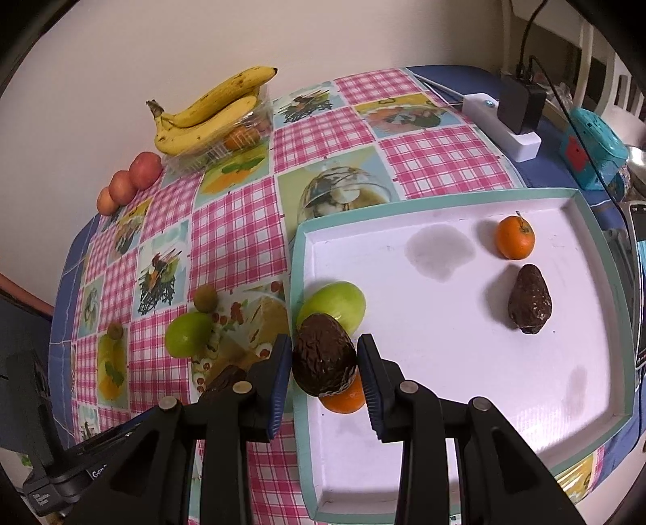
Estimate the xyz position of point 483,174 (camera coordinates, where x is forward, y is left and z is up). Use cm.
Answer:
(19.1, -16.0, 10.2)

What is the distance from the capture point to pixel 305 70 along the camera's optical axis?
0.321 m

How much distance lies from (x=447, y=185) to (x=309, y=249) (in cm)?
14.4

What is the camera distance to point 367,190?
220 mm

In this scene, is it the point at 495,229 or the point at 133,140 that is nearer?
the point at 495,229

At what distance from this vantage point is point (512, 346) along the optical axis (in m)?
0.136

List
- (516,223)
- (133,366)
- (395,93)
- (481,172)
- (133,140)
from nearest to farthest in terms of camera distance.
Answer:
(516,223), (481,172), (133,366), (395,93), (133,140)

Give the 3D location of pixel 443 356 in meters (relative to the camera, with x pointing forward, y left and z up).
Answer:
(0.151, -0.085, -0.055)

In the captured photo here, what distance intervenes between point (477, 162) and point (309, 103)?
274mm

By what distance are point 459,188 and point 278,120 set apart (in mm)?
290

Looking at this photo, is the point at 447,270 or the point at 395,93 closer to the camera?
the point at 447,270

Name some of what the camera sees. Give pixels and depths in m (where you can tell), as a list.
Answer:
- orange (347, 400): 0.134 m
- green apple (337, 305): 0.152 m
- dark avocado (325, 358): 0.111 m
- whole tray (594, 228)

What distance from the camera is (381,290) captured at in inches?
7.20

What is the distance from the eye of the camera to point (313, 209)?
229 mm

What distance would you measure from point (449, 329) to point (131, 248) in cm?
43.5

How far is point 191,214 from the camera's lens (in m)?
0.281

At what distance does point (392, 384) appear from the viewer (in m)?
0.080

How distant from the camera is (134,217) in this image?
0.346m
